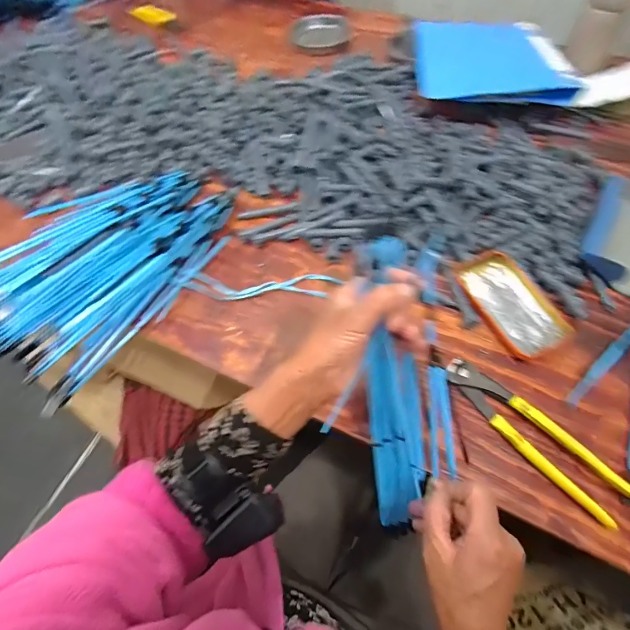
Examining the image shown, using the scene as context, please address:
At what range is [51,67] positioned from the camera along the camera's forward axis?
2.437 ft

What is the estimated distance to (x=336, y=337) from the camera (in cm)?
32.7

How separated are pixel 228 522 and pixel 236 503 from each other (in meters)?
0.017

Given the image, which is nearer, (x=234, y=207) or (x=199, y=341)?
(x=199, y=341)

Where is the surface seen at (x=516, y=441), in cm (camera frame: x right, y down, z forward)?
(21.4, 13.4, 41.7)

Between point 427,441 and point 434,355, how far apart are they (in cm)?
9.0

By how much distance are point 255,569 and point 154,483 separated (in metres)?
0.223

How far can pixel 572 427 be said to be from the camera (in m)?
0.429

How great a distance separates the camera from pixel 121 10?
106.6cm

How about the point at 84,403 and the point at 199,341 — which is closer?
the point at 199,341

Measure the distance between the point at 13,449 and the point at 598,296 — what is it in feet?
5.465

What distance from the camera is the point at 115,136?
2.204ft

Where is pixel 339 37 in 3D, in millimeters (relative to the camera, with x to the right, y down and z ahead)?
(55, -636, 901)

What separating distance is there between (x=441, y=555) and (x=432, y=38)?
881mm

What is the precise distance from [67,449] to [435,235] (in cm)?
133.1

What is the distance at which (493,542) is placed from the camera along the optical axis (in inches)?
12.32

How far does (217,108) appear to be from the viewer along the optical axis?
0.679 m

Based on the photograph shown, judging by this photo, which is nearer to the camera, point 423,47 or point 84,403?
point 423,47

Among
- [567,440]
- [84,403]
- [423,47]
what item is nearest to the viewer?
[567,440]

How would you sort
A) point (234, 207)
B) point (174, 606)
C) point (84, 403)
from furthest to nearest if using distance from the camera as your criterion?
point (84, 403), point (234, 207), point (174, 606)

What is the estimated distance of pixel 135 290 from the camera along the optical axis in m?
0.519

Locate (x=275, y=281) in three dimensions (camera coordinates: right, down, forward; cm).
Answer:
(-5.5, -4.6, 54.4)

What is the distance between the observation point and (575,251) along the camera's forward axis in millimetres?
514
